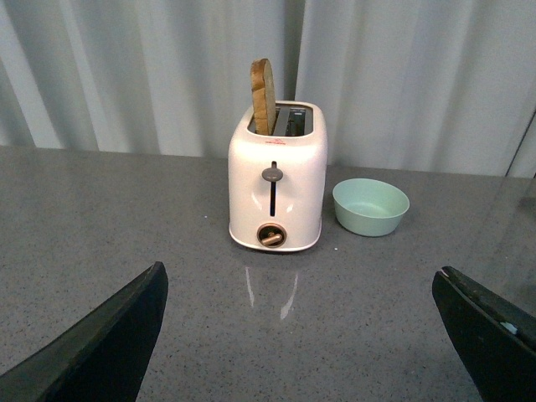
tool tip to the bread slice: 36.4cm.
claw tip to the cream toaster distance: 28.6cm.
